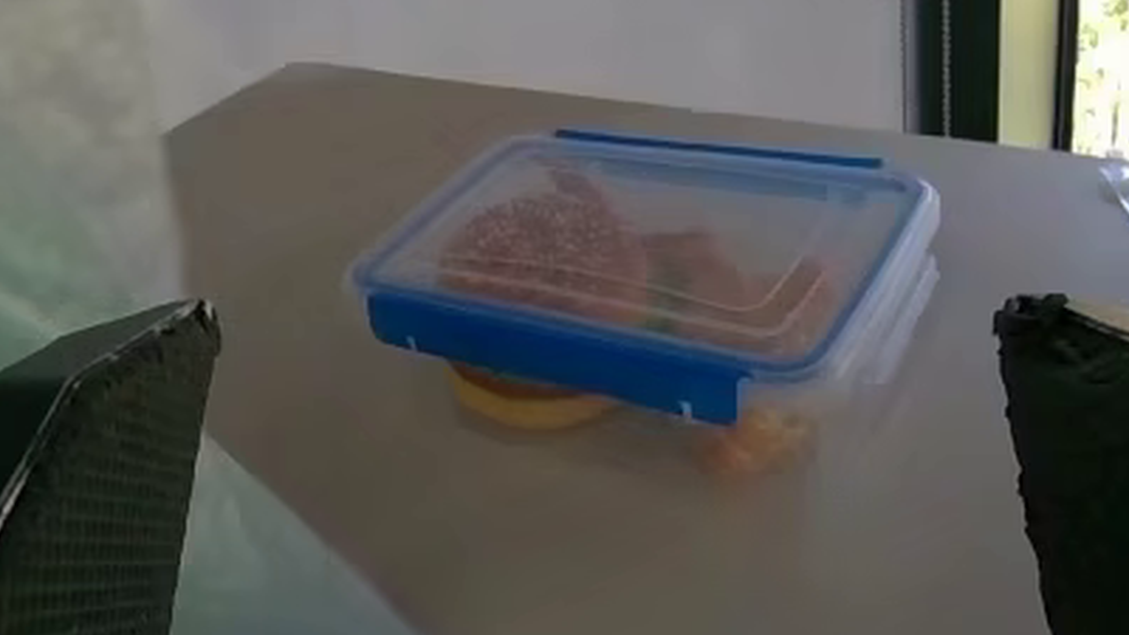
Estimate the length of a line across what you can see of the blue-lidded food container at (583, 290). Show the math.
Physical size: about 20.0 cm
Endpoints: (353, 270), (916, 320)
Size in the image = sqrt((916 - 353)^2 + (320 - 270)^2) = 565 px
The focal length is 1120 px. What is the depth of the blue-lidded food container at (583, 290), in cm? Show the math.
Distance from the camera = focal length * physical size / size in the image = 1120 * 20.0 / 565 = 39.6 cm
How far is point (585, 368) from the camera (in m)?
0.36
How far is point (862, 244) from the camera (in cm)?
37.1
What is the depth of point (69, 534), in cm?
7.0
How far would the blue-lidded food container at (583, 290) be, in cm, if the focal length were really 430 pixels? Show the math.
Distance from the camera = focal length * physical size / size in the image = 430 * 20.0 / 565 = 15.2 cm
